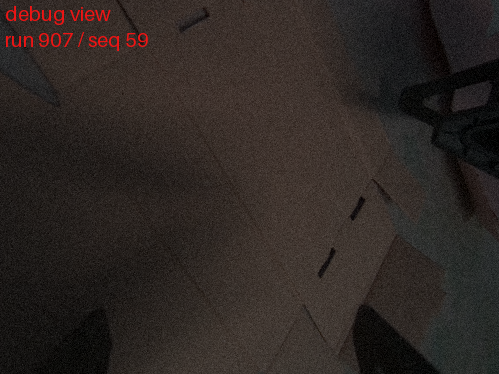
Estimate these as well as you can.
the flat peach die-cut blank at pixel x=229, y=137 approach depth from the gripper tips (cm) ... 7.1
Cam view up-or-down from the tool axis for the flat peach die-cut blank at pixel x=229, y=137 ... up
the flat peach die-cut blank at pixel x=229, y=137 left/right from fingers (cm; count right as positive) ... +0.2
